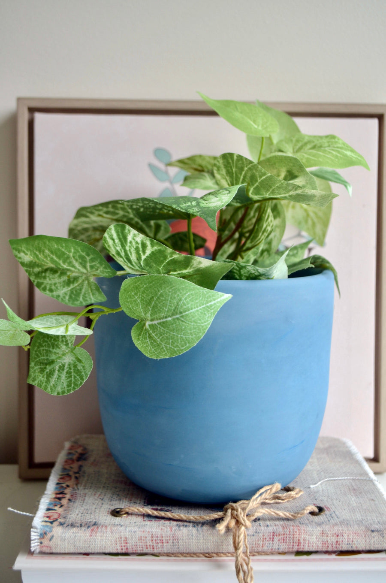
closer one? the blue concrete planter located at (220, 392) / the white string located at (342, 478)
Answer in a sentence. The blue concrete planter sits closer.
Kindly provide the distance between the blue concrete planter located at (220, 392) and the green stem located at (231, 235). Tell me briefly. Estimated: 11.7cm.
distance camera the green stem located at (231, 235)
Tell me briefly. Around 42.1cm.
Which is further off, the surface at (206, 441) or the surface at (44, 39)? Tell me briefly. Looks like the surface at (44, 39).
